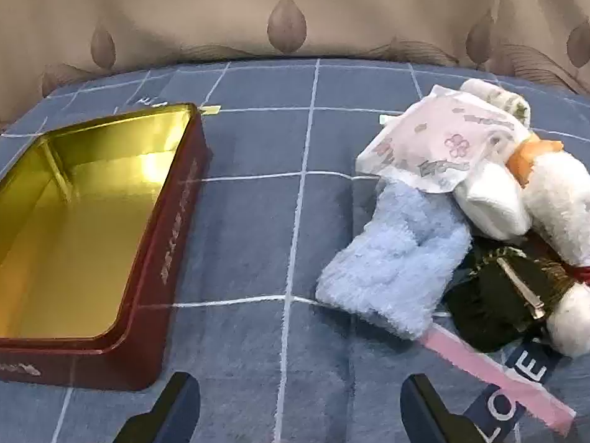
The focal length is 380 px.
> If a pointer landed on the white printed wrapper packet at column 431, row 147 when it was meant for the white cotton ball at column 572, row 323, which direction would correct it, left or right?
right
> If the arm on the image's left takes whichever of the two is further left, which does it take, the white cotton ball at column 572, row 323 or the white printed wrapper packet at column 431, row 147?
the white printed wrapper packet
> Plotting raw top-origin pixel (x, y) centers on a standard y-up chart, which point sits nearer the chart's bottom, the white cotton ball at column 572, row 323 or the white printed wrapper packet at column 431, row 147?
the white printed wrapper packet
